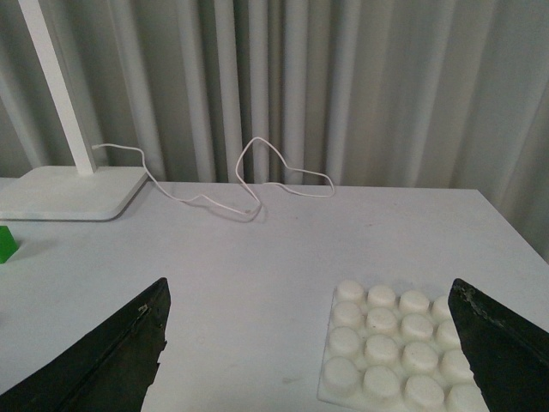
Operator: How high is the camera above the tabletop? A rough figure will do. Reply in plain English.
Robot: It's 28 cm up.
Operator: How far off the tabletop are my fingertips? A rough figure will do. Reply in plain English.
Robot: The drop is 20 cm.
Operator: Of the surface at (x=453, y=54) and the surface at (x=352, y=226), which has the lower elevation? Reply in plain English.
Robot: It's the surface at (x=352, y=226).
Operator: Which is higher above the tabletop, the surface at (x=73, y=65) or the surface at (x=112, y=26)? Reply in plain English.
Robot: The surface at (x=112, y=26) is higher.
